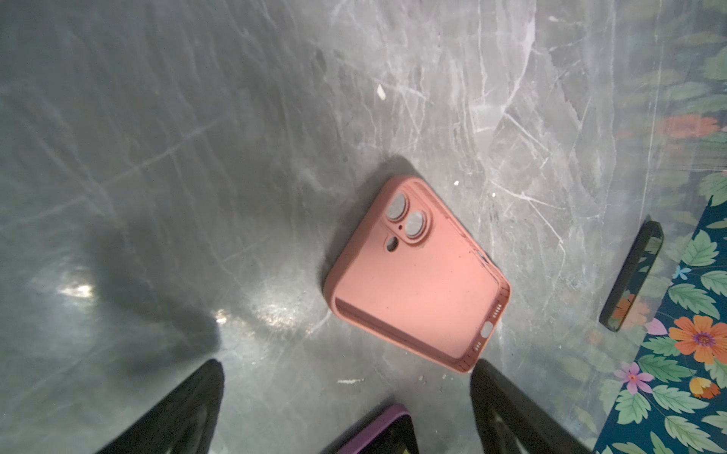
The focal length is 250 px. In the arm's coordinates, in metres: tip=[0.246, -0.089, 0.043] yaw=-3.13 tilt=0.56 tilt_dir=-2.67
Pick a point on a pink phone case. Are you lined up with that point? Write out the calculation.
Pink phone case: pixel (425, 294)
Spot straight below the gripper: (310, 325)
Gap right in the picture ~ 0.076 m
Gap up in the picture ~ -0.002 m
Picture right, in the arm's axes = (cos(yaw), sin(yaw)) = (cos(-3.13), sin(-3.13)) = (-1.000, -0.012)
Picture up, in the arm's axes = (-sin(yaw), cos(yaw)) = (0.012, -1.000)
Move = gap right * picture right + gap up * picture up = 0.076 * (-1.000, -0.012) + (-0.002) * (0.012, -1.000) = (-0.076, 0.001) m
Goal = tip + move = (0.246, -0.089) + (-0.076, 0.001) = (0.170, -0.088) m
Length of the move = sqrt((-0.076)**2 + 0.001**2) = 0.076 m
Lined up (within 0.02 m)? 0.076 >= 0.02, so no
